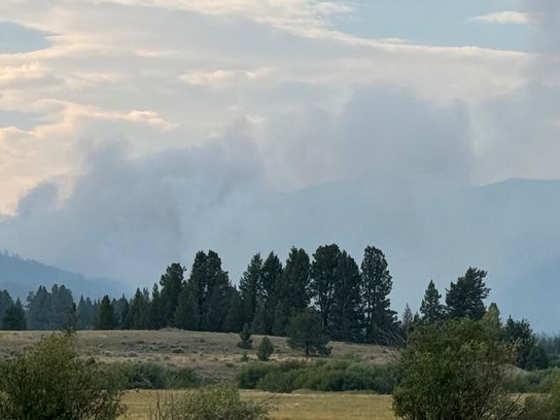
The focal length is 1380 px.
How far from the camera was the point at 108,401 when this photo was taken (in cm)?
2940

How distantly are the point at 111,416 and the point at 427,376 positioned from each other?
965cm

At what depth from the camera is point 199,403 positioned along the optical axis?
105 ft

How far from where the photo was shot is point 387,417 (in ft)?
215

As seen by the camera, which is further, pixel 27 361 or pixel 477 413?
pixel 477 413

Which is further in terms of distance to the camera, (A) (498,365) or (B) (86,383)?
(A) (498,365)

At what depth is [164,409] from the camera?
1289 inches

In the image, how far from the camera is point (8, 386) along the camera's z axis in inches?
1136

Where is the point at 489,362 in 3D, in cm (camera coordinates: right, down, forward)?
(537, 393, 3581)

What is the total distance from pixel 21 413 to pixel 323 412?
138ft

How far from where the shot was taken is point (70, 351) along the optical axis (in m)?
29.4

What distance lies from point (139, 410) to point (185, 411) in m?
31.8

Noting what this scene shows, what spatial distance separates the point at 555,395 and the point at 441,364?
14.2 ft

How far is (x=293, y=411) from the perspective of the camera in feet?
229

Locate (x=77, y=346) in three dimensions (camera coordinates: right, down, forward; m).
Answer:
(-4.65, 3.14, 31.45)

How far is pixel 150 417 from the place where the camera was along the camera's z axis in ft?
104

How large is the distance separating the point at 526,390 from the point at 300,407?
32355 millimetres

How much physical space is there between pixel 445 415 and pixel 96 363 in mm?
10027

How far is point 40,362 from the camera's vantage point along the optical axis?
2901 cm

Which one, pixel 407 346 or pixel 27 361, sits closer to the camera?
pixel 27 361

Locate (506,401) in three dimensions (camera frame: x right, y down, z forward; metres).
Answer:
(5.87, 4.98, 36.07)
